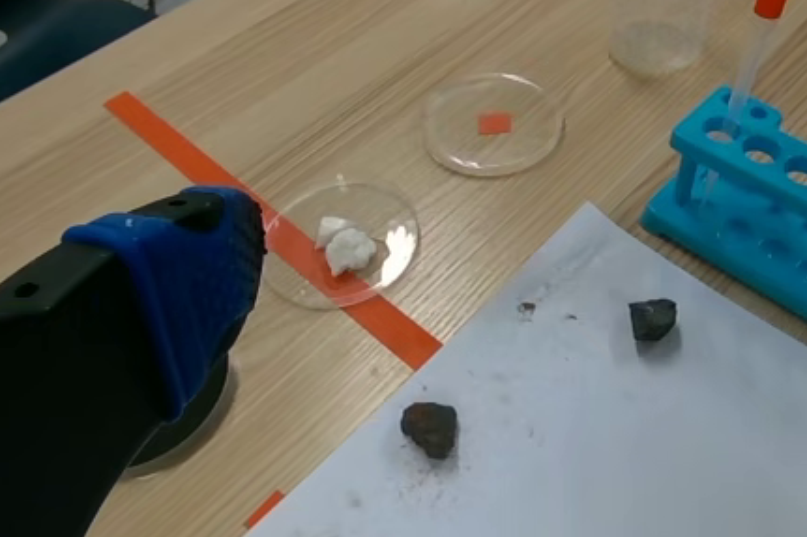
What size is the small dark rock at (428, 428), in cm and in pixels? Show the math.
True size ~ 2.4 cm
Edges: (428, 403), (428, 457)
Apparent size = 457 - 403 = 54 px
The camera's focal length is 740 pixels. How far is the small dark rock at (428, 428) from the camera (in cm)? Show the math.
Depth = focal length * true size / apparent size = 740 * 2.4 / 54 = 32.9 cm
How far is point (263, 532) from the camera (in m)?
0.315
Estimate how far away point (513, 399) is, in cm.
35.1
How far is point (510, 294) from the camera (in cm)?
38.5
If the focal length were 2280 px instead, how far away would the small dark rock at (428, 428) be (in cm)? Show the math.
Depth = focal length * true size / apparent size = 2280 * 2.4 / 54 = 101.3 cm
